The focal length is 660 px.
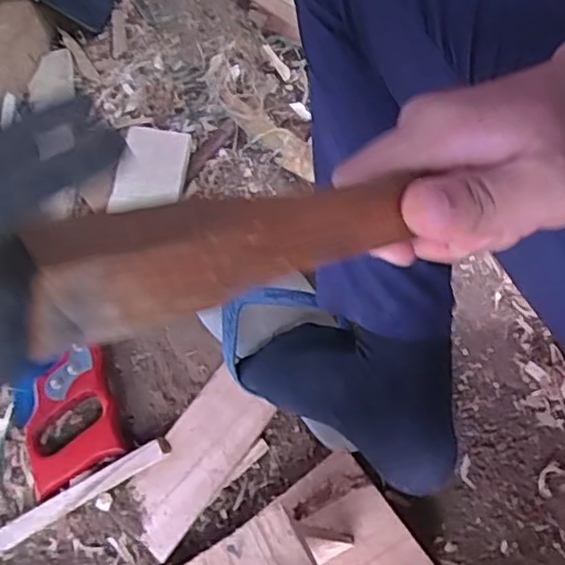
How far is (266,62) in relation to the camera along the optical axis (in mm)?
808

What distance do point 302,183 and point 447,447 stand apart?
34.5 cm

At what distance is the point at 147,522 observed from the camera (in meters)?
0.616

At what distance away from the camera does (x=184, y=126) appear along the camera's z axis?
79.6cm

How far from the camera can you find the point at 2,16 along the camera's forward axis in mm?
823

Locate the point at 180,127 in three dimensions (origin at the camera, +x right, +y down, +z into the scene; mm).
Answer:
(-122, -186, 795)

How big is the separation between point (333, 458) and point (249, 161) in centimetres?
36.1

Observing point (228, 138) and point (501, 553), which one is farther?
point (228, 138)

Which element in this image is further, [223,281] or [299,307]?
[299,307]

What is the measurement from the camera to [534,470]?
571 millimetres

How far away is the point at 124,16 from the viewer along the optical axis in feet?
2.891

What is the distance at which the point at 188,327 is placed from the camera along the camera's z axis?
0.691 metres

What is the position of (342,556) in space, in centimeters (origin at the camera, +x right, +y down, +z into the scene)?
(4.8, 21.3, 52.9)

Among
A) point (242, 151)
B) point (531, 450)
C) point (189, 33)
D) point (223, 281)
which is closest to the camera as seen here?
point (223, 281)

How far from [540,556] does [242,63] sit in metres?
0.600

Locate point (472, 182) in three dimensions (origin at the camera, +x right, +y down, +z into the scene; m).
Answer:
(0.064, -0.034, 0.217)

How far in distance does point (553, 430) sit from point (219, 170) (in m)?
0.453

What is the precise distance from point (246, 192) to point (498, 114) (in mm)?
552

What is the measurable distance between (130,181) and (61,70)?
0.239m

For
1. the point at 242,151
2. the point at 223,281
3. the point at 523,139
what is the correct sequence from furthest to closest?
the point at 242,151
the point at 523,139
the point at 223,281

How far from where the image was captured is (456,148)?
223mm

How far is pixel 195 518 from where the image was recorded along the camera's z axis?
2.012ft

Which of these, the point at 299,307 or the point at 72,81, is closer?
the point at 299,307
